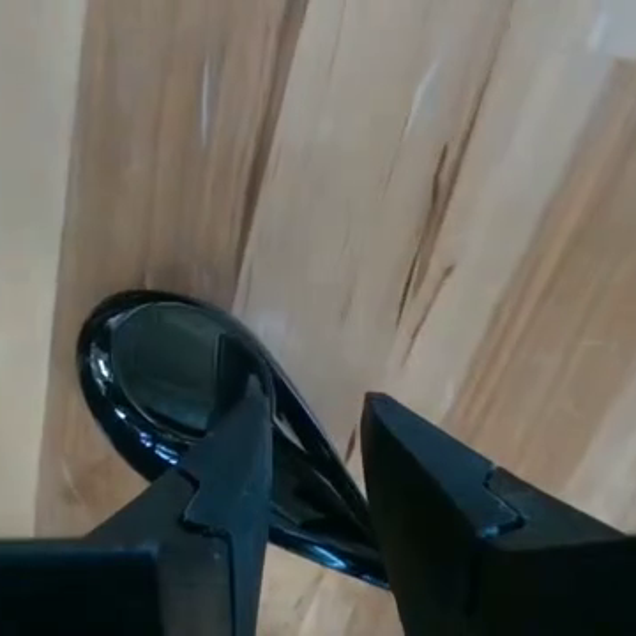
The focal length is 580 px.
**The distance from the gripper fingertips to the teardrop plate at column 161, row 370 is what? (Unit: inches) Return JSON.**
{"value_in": 1.8}

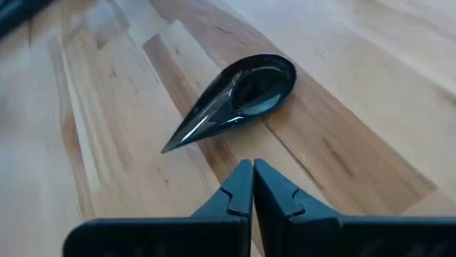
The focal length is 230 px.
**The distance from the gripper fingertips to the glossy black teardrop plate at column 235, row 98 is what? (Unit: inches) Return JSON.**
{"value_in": 2.3}

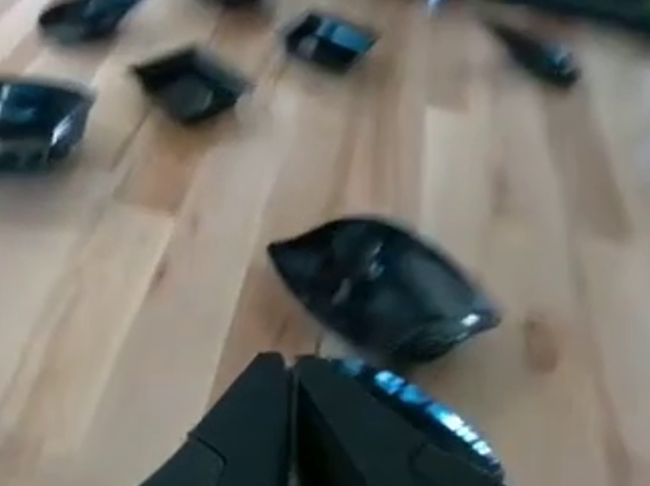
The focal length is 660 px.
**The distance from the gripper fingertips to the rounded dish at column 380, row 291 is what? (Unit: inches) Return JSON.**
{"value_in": 8.1}

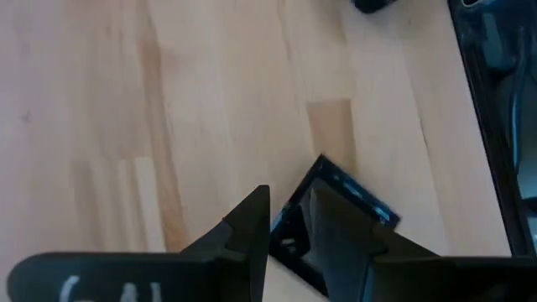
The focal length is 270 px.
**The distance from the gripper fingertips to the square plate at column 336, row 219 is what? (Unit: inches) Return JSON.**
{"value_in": 1.3}

